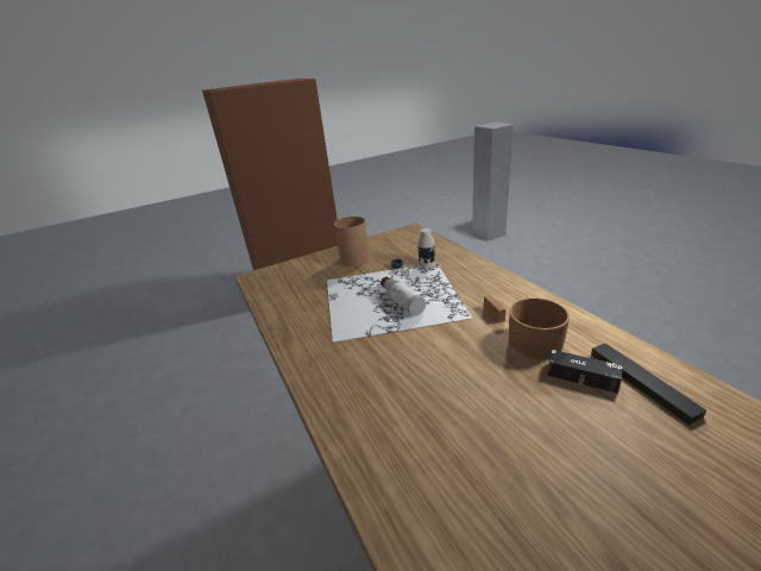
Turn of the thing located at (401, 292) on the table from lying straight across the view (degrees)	60
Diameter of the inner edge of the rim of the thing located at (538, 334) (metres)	0.11
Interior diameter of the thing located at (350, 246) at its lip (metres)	0.09
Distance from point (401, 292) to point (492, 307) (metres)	0.22
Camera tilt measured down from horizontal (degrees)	30
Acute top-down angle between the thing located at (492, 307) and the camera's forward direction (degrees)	13
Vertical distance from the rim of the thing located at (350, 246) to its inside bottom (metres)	0.12
